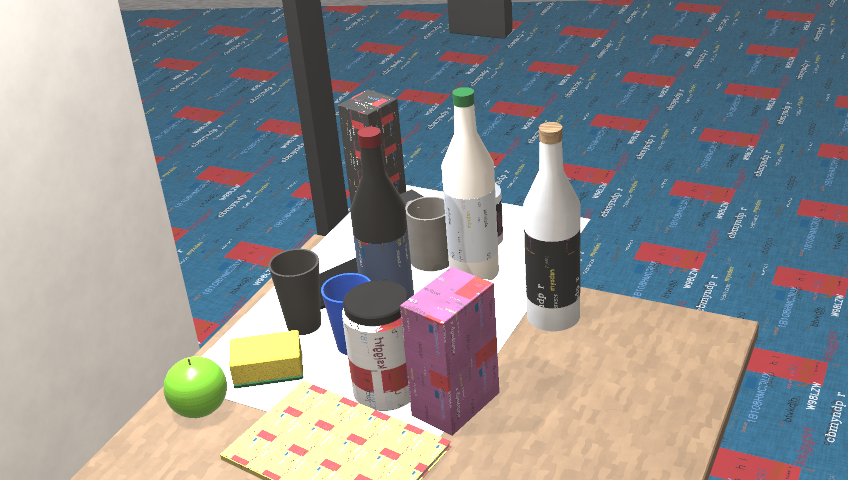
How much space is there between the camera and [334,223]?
3.24 meters

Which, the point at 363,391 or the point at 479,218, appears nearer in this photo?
the point at 363,391

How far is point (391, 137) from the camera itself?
1750mm

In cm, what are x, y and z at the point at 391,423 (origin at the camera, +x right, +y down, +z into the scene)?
(-4.1, 23.3, 137.9)

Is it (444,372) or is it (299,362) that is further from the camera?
(299,362)

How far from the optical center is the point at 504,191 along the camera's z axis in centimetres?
342.2

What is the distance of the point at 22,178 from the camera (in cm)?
162.0

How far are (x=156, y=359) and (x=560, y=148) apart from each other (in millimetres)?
951

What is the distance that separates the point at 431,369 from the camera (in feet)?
4.35

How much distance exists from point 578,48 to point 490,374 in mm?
3134

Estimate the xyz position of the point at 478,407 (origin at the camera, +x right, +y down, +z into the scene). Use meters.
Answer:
(0.070, 0.215, 1.394)

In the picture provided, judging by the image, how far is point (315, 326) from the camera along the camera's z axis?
1.57m

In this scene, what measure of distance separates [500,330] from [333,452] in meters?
0.33

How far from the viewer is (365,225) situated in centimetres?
146.5

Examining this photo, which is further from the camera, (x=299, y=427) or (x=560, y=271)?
(x=560, y=271)

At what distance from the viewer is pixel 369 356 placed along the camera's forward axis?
136.0 cm

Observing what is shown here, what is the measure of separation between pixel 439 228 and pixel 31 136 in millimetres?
625
